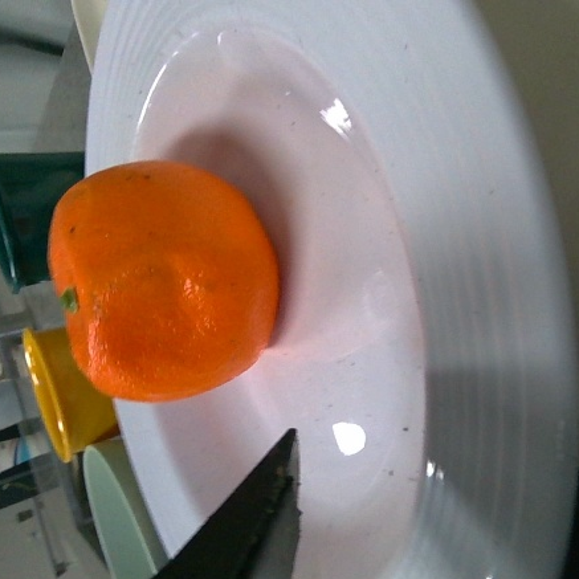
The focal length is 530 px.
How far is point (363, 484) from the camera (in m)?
0.145
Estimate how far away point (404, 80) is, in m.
0.078
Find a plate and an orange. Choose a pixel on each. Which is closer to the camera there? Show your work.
Plate: pixel (367, 125), depth ≈ 8.6 cm
Orange: pixel (163, 261), depth ≈ 12.9 cm
Depths: 8.6 < 12.9
Closer to the camera: plate
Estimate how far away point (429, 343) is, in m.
0.085
